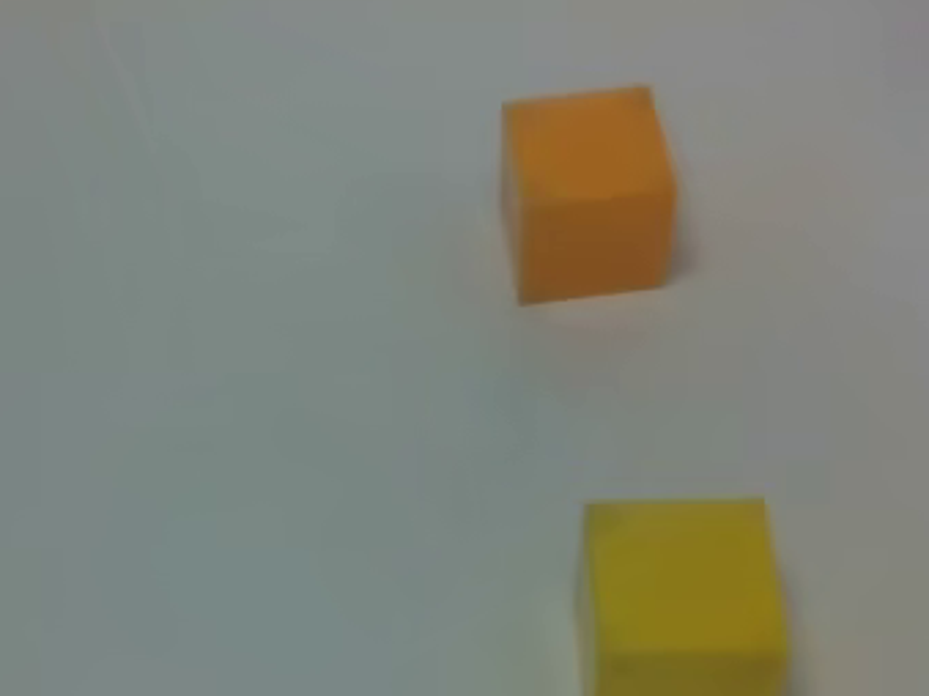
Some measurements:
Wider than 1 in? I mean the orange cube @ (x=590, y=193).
yes
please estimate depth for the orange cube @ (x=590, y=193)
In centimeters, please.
About 41.9 cm from the camera.
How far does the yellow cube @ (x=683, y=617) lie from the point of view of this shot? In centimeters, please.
It's roughly 34.2 cm from the lens.
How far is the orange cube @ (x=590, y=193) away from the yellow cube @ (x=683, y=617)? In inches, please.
About 5.0 in, straight-line.
